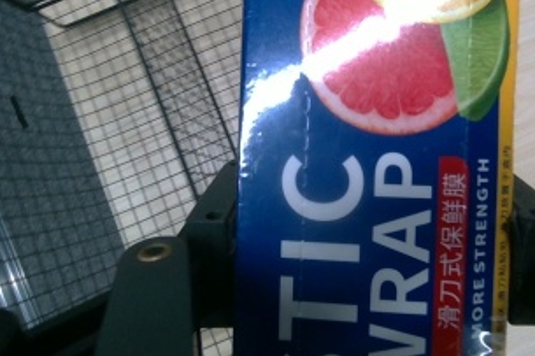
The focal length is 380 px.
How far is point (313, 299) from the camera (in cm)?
7.1
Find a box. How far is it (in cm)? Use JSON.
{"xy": [381, 28], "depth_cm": 7.0}
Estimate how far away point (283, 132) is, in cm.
7.1
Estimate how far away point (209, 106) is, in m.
0.36
